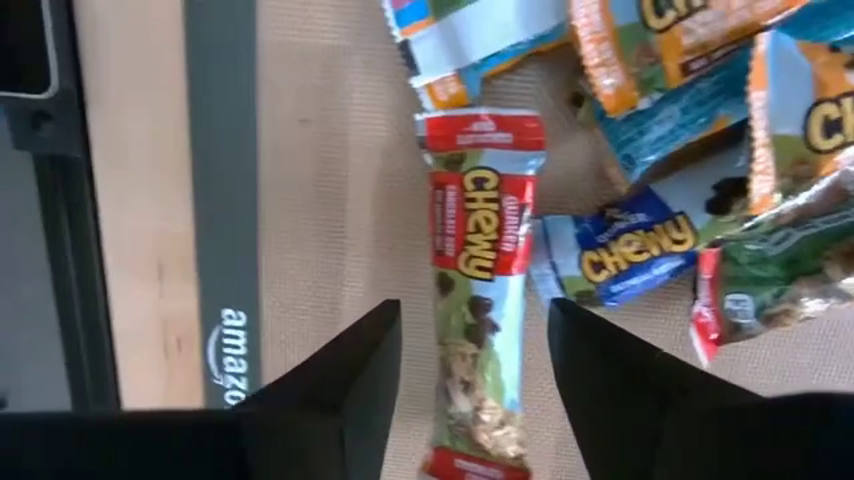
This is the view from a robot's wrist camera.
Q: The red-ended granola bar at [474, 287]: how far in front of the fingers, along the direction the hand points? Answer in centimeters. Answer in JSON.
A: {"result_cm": 1.8}
